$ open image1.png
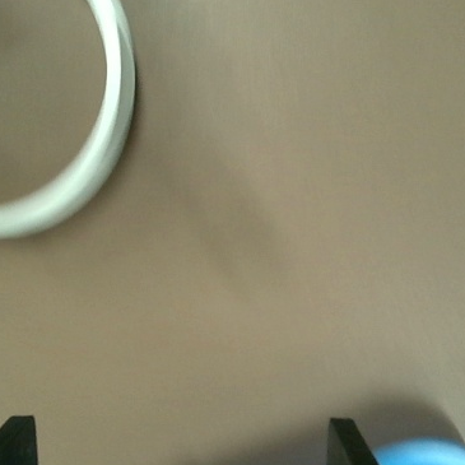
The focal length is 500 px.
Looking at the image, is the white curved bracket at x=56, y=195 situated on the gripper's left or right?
Left.
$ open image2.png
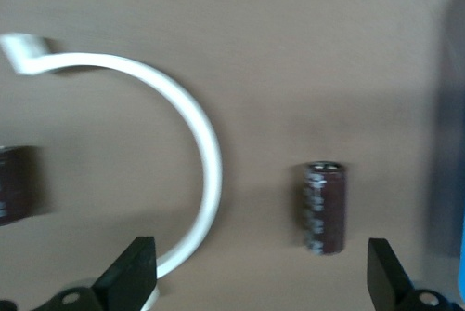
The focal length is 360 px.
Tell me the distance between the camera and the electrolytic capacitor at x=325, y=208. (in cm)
Approx. 24.8 cm.
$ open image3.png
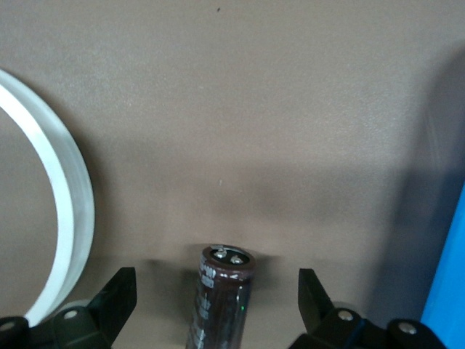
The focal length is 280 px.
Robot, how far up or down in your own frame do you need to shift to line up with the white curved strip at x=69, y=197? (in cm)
Up: 5.6 cm.
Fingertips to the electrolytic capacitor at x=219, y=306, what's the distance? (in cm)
Approx. 3.2 cm.
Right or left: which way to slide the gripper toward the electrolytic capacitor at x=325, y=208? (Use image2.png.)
Right.
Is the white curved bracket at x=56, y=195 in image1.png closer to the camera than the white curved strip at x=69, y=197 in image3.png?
No.
